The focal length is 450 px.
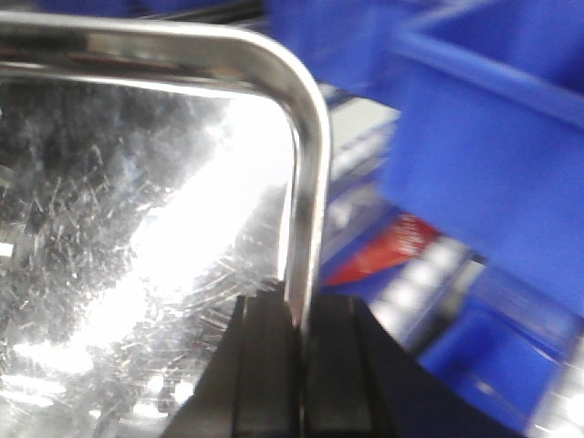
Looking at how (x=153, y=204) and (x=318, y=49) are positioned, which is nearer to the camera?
(x=153, y=204)

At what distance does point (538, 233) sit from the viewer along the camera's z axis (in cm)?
35.2

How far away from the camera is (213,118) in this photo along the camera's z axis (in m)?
0.147

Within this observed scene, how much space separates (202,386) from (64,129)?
0.106 m

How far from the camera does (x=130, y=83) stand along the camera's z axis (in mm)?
151

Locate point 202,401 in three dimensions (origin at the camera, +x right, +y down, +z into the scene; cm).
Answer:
(-1.6, 3.5, 8.1)

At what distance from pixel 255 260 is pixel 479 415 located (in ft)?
0.286

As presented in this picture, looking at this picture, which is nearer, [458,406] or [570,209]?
[458,406]

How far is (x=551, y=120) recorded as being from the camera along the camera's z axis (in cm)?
29.6

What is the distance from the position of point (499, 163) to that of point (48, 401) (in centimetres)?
32.3

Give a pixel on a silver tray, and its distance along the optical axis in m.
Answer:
(138,229), 0.148 m

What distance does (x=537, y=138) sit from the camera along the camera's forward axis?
311 millimetres

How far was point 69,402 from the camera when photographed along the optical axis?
156 mm

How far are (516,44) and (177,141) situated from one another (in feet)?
1.877

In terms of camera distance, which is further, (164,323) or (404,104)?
(404,104)

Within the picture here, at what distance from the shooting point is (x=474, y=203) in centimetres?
38.7

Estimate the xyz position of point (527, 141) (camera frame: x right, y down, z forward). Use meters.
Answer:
(0.165, -0.044, 0.319)

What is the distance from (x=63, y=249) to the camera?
15.4 centimetres
